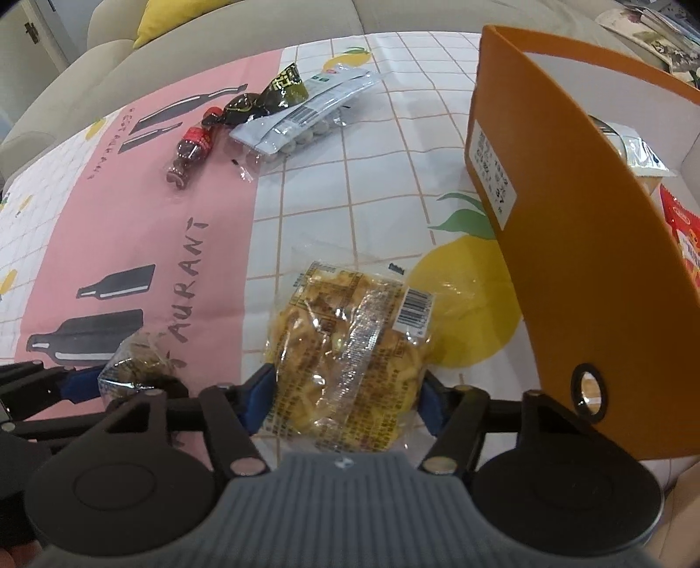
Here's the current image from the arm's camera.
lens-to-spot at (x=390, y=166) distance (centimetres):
23.3
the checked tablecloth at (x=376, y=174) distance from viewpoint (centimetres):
23.1
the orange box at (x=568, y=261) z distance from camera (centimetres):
11.6
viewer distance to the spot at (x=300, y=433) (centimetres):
12.5
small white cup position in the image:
Not in frame.
